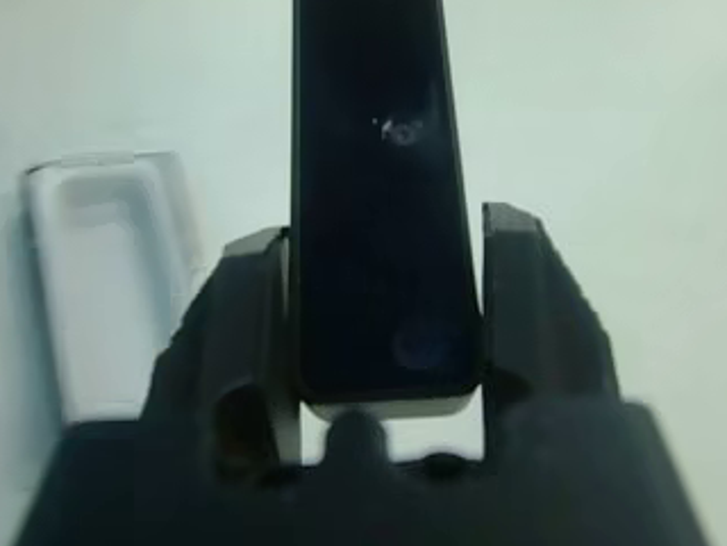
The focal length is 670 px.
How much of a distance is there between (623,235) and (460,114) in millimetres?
96

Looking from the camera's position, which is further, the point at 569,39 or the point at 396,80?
the point at 569,39

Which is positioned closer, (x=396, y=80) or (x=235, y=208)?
(x=396, y=80)

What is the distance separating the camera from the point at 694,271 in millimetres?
311

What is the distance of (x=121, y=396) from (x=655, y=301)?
0.727ft

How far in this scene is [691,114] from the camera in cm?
37.4

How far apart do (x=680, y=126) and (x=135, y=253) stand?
0.969 ft

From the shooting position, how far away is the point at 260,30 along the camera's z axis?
31.7 cm

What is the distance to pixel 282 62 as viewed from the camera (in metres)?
0.310

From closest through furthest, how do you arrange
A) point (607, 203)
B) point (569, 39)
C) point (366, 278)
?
point (366, 278) < point (607, 203) < point (569, 39)

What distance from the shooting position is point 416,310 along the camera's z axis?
0.097 m

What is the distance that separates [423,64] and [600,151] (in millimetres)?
250

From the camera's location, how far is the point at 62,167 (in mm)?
229

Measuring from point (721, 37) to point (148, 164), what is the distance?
1.240 ft

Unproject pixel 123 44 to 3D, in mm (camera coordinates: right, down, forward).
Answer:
(-103, -98, 290)

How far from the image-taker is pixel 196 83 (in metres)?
0.291

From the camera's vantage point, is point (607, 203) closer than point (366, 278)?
No

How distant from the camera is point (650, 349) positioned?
28.1cm

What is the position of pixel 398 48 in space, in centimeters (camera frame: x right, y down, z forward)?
(0.6, -3.9, 11.6)

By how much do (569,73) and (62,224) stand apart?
0.887ft

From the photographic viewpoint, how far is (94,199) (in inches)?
9.20

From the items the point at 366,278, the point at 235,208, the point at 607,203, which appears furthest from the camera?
the point at 607,203

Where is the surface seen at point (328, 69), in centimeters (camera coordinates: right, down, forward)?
(-0.6, -3.5, 11.6)
